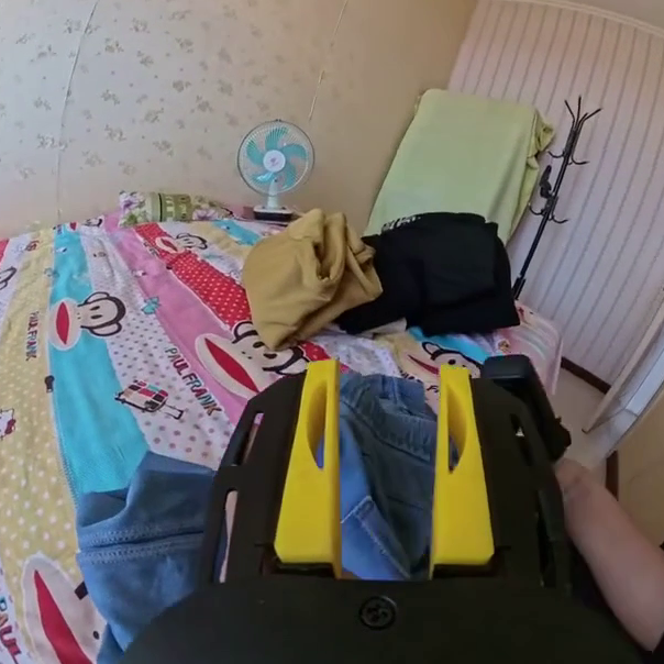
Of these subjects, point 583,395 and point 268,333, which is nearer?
point 268,333

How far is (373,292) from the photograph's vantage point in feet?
2.16

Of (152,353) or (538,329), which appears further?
(538,329)

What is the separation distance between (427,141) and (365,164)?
509 mm

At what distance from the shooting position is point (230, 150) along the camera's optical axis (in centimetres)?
158.7

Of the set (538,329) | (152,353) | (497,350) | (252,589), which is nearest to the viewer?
(252,589)

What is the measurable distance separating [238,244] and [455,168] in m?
1.66

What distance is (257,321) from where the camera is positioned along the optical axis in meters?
0.67

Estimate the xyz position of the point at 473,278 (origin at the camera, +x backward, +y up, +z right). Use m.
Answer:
(-0.721, 0.141, 0.347)

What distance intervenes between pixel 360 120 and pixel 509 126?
1045mm

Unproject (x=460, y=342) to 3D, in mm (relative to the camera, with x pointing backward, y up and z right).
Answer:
(-796, -24, 347)

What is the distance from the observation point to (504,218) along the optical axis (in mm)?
1929

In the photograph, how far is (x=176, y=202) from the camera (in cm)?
140.3

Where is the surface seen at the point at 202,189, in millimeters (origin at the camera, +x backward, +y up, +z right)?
(-1610, 796, -742)

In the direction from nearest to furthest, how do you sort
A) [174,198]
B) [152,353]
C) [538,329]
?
[152,353], [538,329], [174,198]

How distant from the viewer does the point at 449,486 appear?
0.220ft

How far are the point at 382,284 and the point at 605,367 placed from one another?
2.62 metres

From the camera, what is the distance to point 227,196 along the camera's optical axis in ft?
5.63

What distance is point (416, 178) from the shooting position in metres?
2.18

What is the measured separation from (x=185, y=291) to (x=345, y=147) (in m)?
1.78

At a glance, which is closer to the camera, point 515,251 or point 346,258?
point 346,258

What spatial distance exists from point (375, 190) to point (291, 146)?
1079 mm

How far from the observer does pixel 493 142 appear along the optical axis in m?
1.77
